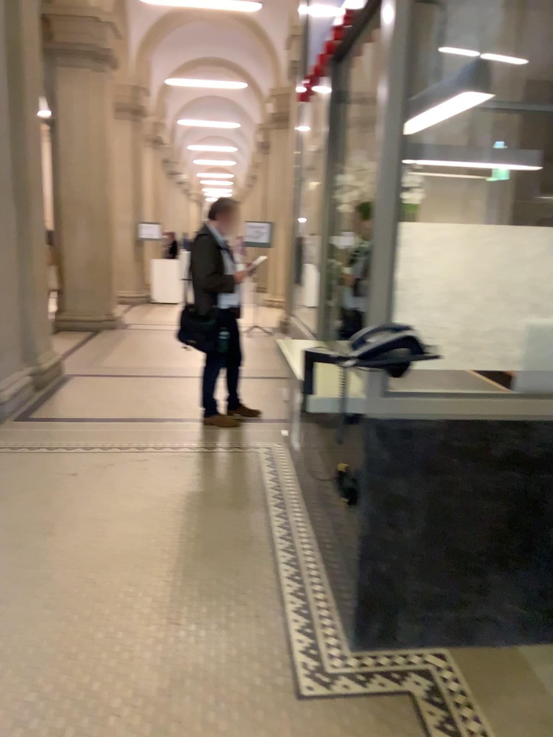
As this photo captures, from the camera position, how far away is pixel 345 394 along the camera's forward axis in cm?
207

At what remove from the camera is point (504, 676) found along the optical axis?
2.19 m

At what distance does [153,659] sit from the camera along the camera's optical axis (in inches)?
87.3

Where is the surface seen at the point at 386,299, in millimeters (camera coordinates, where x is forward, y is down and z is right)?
(2066, -227, 367)

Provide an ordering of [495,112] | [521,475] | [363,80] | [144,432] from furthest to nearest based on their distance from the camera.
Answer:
1. [144,432]
2. [495,112]
3. [363,80]
4. [521,475]

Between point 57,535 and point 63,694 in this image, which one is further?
point 57,535

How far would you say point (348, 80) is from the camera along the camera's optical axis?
3002 millimetres

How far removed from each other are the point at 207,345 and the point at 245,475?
4.08ft

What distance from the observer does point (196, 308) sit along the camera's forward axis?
4.80m

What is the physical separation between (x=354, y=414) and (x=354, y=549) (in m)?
0.57

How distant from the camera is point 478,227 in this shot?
2066 millimetres

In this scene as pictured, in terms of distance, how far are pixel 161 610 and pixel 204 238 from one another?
2960 millimetres

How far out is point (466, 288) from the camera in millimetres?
2105

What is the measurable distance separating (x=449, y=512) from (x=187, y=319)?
307 centimetres

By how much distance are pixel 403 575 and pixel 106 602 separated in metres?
1.24

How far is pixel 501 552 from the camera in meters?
2.29

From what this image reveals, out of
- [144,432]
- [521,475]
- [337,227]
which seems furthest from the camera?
[144,432]

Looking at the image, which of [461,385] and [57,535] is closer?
[461,385]

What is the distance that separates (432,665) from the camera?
224cm

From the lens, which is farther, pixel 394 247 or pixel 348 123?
pixel 348 123

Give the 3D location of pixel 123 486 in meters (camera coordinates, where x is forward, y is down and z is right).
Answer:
(3.74, 0.74, -0.94)

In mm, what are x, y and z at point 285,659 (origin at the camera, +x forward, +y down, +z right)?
(2234, 1075, 27)

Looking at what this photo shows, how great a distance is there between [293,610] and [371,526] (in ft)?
1.94
